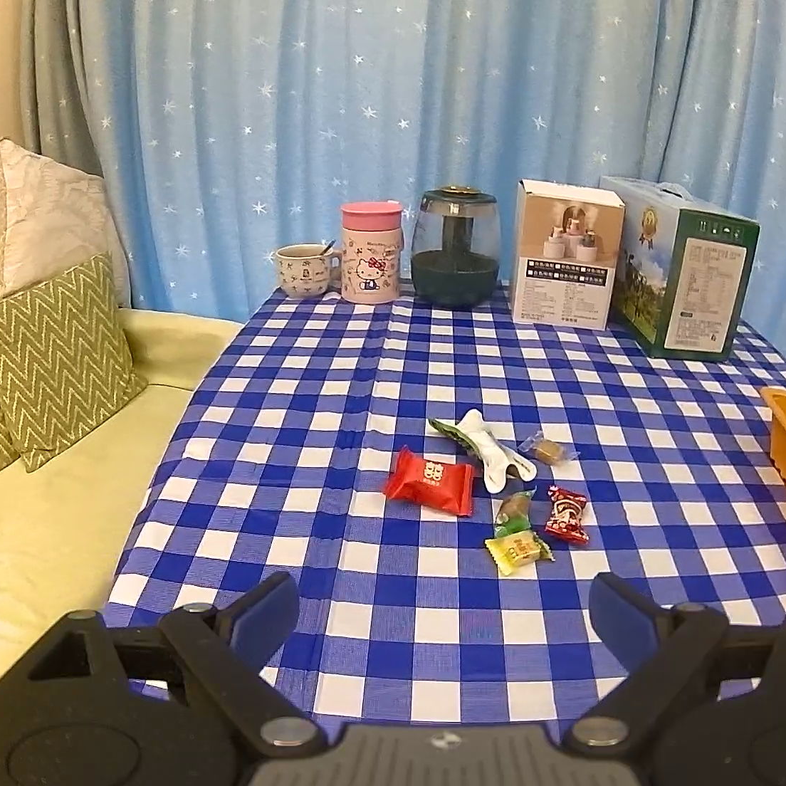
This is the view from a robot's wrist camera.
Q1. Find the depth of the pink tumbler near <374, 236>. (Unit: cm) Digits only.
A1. 68.7

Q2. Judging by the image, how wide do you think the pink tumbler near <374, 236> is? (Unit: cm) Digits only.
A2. 8.2

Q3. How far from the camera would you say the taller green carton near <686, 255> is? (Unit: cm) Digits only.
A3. 56.3

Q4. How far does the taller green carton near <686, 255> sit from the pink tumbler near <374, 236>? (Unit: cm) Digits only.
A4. 41.3

